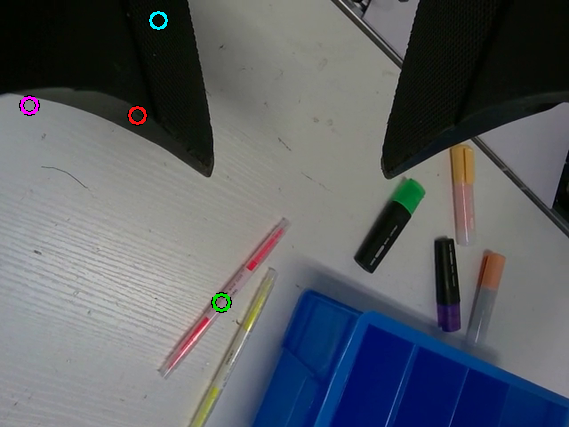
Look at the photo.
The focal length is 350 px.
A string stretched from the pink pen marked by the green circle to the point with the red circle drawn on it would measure 21.1 centimeters.
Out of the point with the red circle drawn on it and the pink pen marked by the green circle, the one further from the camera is the pink pen marked by the green circle.
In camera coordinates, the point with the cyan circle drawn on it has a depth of 8.4 centimeters.
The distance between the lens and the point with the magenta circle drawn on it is 21.5 centimeters.
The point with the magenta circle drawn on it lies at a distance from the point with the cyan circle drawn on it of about 18.5 centimeters.
